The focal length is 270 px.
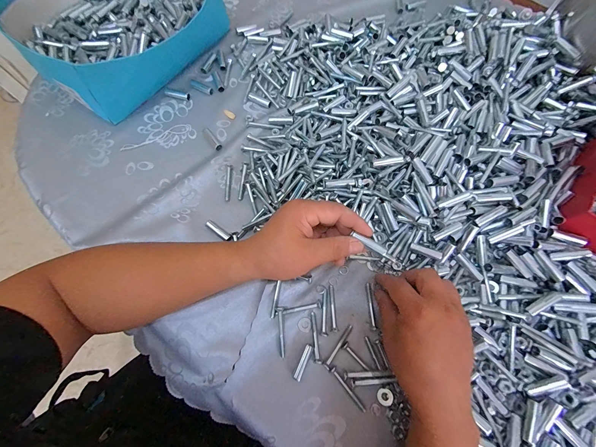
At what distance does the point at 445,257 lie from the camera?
0.333 meters

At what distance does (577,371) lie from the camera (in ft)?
0.922

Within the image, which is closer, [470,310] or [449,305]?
[449,305]

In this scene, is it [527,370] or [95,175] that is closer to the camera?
[527,370]

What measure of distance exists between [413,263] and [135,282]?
1.059 feet

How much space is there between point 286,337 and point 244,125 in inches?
12.46

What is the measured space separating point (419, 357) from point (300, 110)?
36.8 centimetres

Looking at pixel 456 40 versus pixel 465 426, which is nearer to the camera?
pixel 465 426

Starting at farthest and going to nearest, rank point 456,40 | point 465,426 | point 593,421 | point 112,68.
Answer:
point 456,40 > point 112,68 > point 593,421 > point 465,426

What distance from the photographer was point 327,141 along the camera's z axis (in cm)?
38.6

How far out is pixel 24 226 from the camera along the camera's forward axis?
1167mm

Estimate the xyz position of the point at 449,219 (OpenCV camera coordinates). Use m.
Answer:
(0.192, -0.006, 0.336)

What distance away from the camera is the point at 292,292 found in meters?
0.336

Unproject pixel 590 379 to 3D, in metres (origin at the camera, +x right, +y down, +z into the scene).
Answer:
(0.308, 0.164, 0.279)

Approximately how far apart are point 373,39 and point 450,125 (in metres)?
0.197

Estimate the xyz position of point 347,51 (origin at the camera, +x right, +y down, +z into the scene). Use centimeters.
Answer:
(7.9, -27.3, 42.0)

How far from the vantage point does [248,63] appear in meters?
0.459

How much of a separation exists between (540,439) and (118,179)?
23.40 inches

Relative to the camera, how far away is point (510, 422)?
0.923 ft

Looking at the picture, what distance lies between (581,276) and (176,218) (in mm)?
515

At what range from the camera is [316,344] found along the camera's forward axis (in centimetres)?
31.4

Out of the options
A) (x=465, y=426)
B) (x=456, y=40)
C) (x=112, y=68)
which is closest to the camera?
(x=465, y=426)

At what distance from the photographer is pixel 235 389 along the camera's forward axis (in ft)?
0.987
